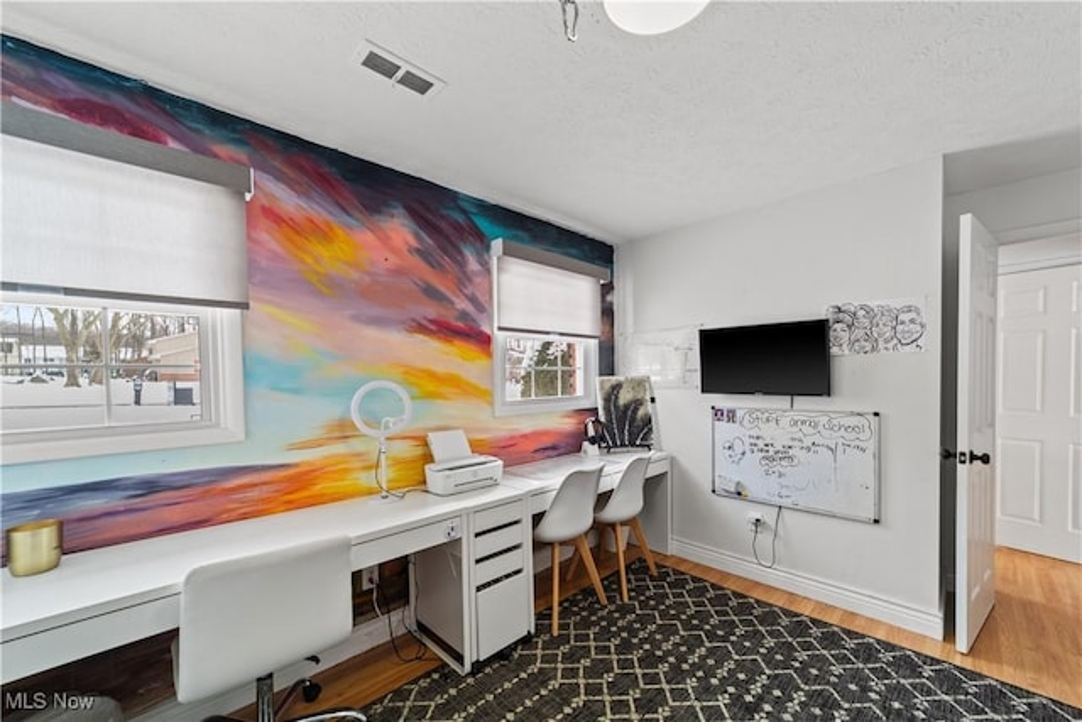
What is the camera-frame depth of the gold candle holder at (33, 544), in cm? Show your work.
Edges: (34, 521), (34, 575)
Actual size parallel to the image plane ≈ 16.1 cm
Size in pixels = 575 - 521 = 54 px
Focal length ≈ 450 px
Depth = focal length · actual size / size in pixels = 450 · 16.1 / 54 = 134.2 cm
